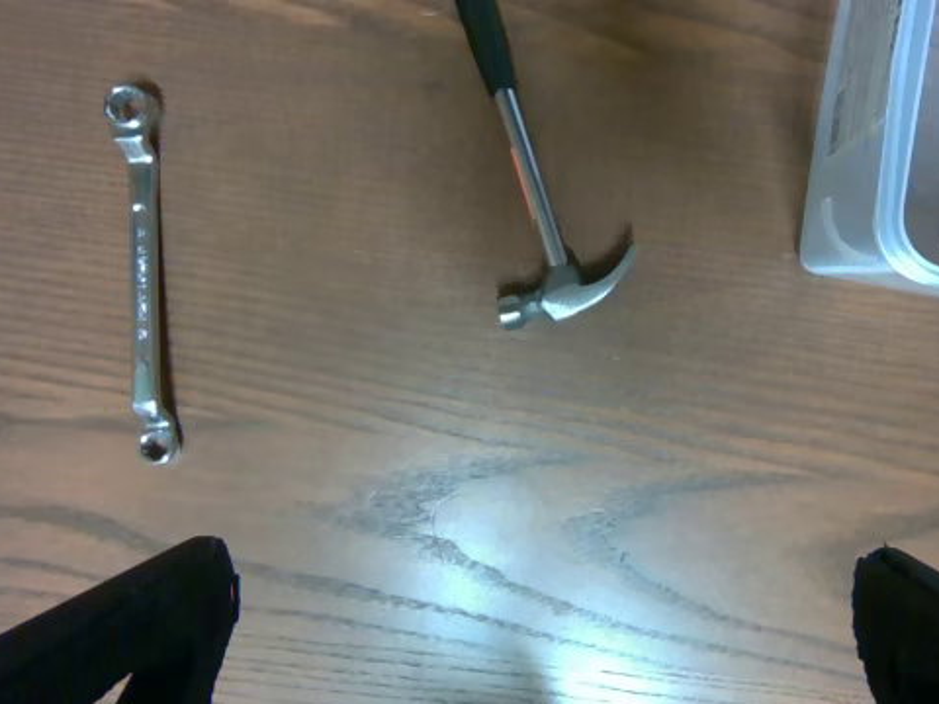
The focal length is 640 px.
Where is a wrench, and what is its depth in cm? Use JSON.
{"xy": [132, 106], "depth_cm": 28.1}
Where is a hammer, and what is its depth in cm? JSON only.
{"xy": [566, 296], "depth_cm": 27.5}
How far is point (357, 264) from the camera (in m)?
0.286
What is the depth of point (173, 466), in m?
0.288
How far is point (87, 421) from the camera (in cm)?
28.7
